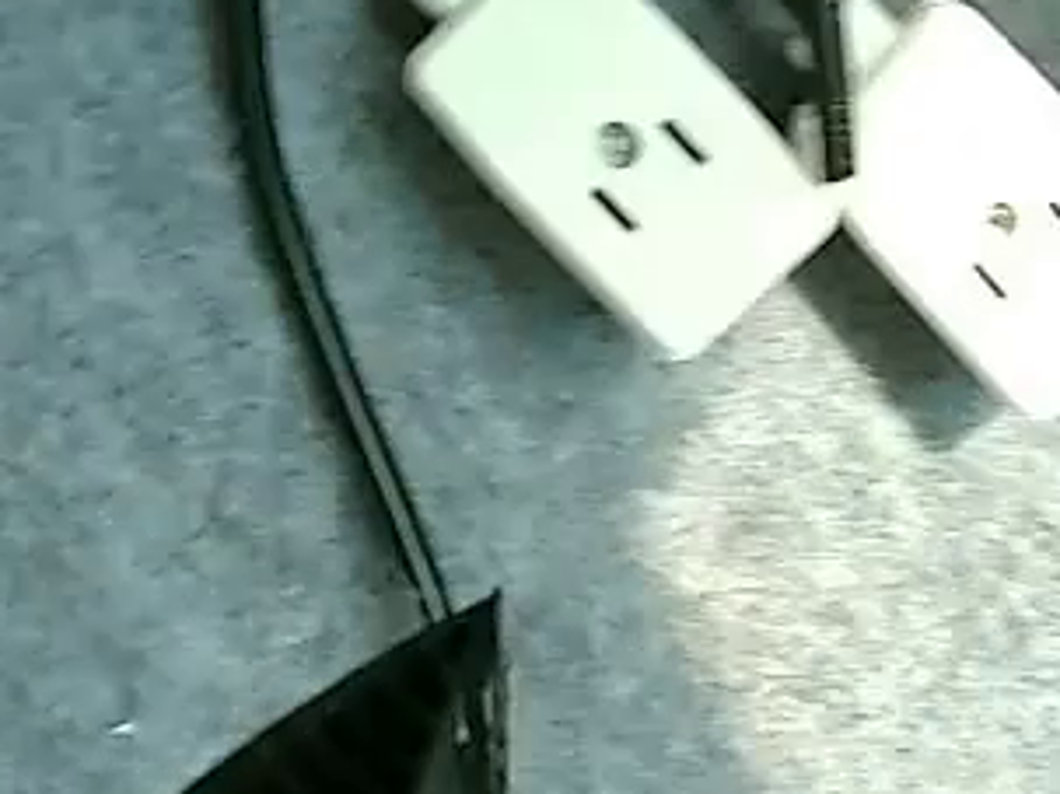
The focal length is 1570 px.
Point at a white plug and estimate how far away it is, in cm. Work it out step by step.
Position in the image: (575, 96)
Edges: (510, 209), (683, 36)
Size in the image = √((683 - 510)² + (209 - 36)²) = 245 px
Real size ≈ 2.9 cm
Depth = focal length · real size / size in the image = 1570 · 2.9 / 245 = 18.6 cm
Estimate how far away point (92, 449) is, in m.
0.22
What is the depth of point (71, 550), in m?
0.22
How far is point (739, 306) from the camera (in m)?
0.20
